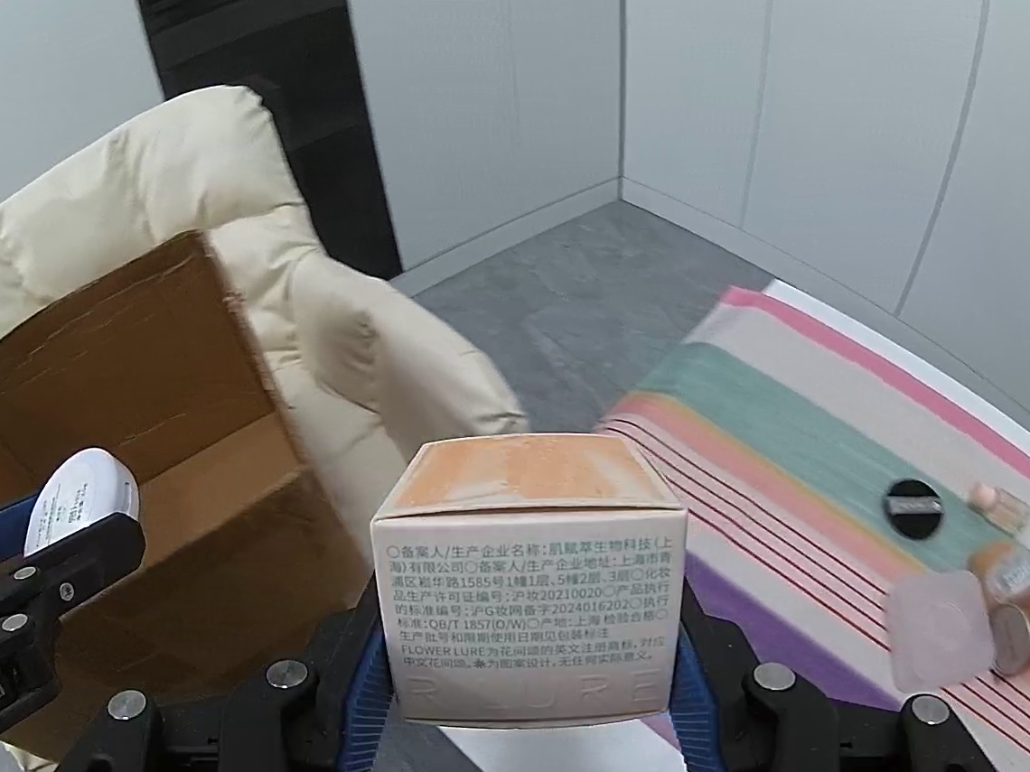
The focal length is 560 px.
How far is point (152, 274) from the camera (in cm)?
36.6
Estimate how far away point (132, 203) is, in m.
0.467
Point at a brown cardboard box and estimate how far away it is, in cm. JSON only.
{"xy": [147, 367], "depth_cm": 41.4}
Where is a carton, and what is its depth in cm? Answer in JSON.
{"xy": [529, 558], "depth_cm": 8.4}
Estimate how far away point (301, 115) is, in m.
0.874
